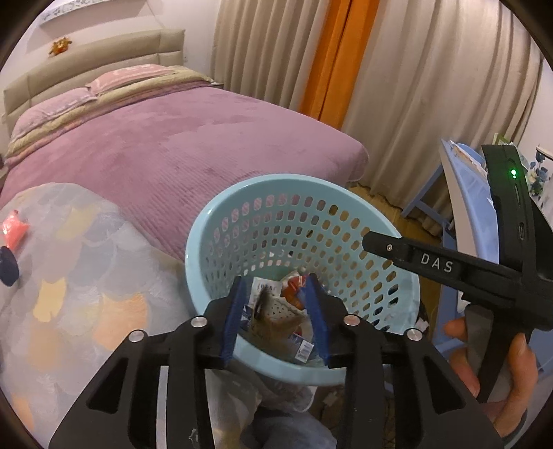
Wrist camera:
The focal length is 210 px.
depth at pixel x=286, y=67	147.1 centimeters
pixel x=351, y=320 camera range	7.8 centimeters
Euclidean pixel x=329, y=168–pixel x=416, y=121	101.1 centimeters
